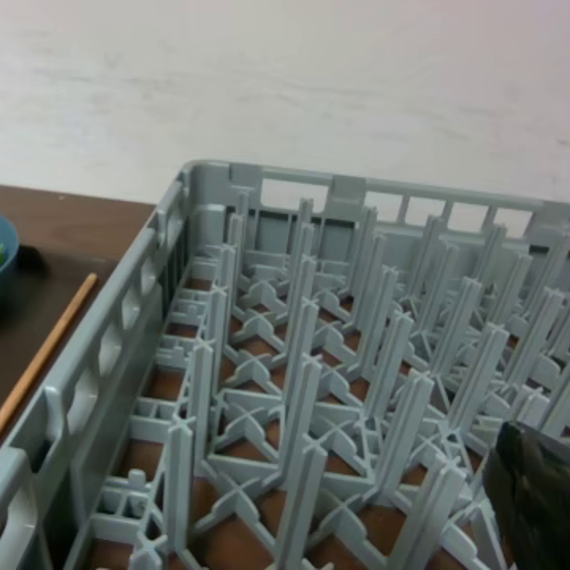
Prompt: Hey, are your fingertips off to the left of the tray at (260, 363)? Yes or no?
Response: Yes.

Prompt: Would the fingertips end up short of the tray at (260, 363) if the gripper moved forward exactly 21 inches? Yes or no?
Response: No.

